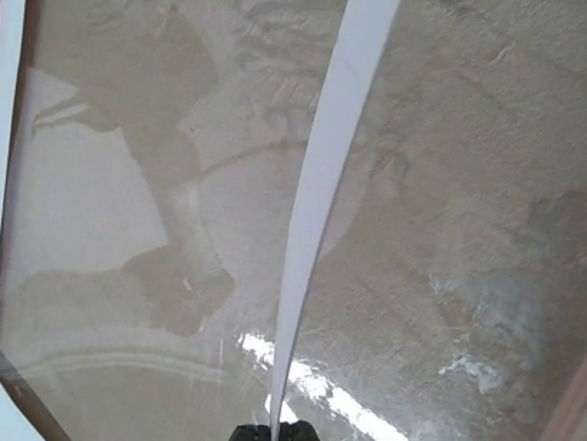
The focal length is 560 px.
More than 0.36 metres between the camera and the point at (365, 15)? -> No.
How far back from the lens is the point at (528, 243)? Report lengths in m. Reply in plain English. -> Around 0.128 metres.
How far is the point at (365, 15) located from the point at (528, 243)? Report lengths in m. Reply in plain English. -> Looks like 0.074 metres.
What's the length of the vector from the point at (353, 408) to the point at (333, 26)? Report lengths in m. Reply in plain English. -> The distance is about 0.108 metres.
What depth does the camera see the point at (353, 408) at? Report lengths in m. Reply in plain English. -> That's 0.158 metres.
